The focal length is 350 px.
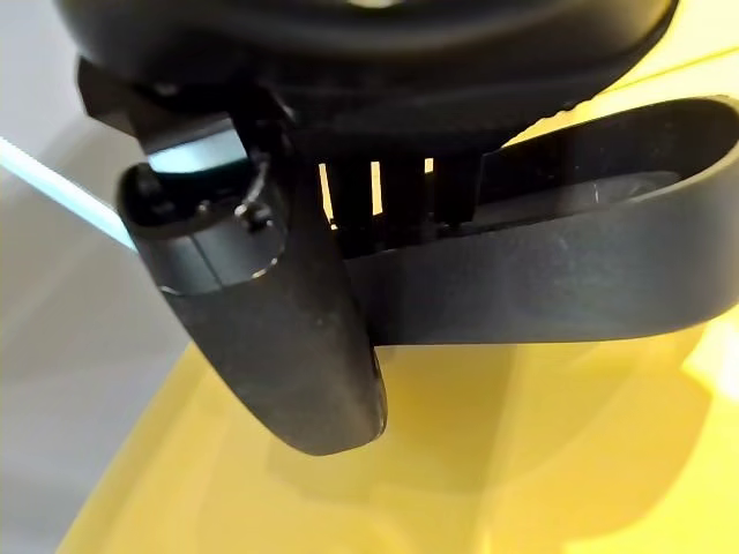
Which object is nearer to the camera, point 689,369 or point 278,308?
point 278,308

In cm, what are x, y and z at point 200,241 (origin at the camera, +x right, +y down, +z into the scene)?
(-2.5, -0.7, 5.2)

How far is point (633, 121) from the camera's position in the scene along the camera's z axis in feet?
0.376

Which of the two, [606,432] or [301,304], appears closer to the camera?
[301,304]

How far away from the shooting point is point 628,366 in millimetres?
114

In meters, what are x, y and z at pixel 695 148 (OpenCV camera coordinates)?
(0.092, -0.040, 0.097)

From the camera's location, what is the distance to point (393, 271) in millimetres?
87

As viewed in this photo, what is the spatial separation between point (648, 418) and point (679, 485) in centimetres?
1.8

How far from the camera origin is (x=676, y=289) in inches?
2.74

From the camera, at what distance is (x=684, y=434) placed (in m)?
0.096

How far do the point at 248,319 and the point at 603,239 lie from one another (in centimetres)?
6.9

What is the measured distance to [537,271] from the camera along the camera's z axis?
0.246ft

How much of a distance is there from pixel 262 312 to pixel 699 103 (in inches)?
5.11

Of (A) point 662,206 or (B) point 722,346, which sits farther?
(B) point 722,346

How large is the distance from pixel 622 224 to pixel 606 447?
74mm

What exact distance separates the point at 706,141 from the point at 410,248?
0.286ft

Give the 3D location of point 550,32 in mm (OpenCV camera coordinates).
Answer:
(24, -34, 46)

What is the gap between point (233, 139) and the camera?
5.3 centimetres

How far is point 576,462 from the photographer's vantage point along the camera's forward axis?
0.105m

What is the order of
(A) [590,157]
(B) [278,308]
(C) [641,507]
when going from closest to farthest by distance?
(B) [278,308] → (C) [641,507] → (A) [590,157]

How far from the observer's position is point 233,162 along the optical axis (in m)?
0.055

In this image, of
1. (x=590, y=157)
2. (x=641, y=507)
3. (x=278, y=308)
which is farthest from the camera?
(x=590, y=157)

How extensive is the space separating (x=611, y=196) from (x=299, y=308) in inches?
4.54
